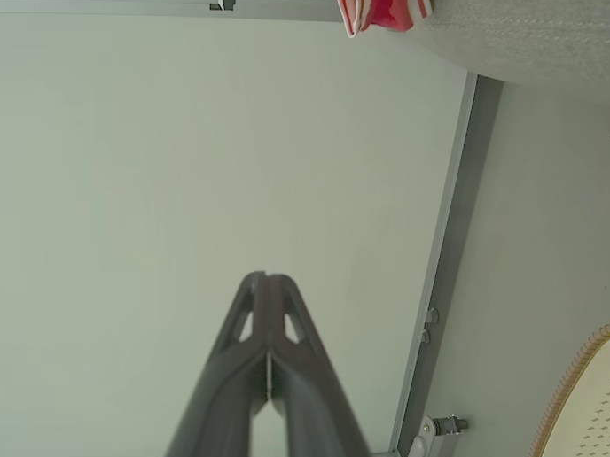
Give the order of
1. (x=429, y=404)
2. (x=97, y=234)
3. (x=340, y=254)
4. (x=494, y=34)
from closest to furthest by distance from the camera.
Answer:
(x=494, y=34) < (x=97, y=234) < (x=340, y=254) < (x=429, y=404)

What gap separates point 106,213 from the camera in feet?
2.418

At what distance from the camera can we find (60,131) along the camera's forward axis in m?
0.674

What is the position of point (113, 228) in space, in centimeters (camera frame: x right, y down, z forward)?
(-34.2, -0.1, 74.7)

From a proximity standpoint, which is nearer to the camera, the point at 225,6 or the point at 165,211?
the point at 225,6

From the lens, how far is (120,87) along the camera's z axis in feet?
2.200

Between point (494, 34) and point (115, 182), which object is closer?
point (494, 34)

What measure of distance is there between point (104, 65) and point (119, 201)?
0.732ft

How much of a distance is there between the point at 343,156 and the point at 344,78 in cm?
12.8

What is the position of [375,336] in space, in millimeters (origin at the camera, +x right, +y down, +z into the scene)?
(149, 231, 938)

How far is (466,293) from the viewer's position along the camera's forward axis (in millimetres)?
901

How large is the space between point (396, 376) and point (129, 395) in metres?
0.593

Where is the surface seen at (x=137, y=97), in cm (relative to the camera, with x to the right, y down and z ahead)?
(-26.8, -21.0, 68.1)

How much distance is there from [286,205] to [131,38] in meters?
0.371

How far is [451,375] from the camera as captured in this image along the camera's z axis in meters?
0.950

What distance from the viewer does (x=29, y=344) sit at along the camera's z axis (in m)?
0.791

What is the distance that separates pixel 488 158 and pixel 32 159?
80.2cm

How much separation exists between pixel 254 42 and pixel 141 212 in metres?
0.343

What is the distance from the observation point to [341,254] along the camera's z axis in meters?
0.851

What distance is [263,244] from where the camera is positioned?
81.3 cm

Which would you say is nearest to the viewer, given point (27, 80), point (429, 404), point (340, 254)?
point (27, 80)

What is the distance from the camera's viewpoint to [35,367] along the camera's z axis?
81.2cm

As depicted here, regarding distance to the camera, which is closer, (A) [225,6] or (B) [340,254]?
(A) [225,6]
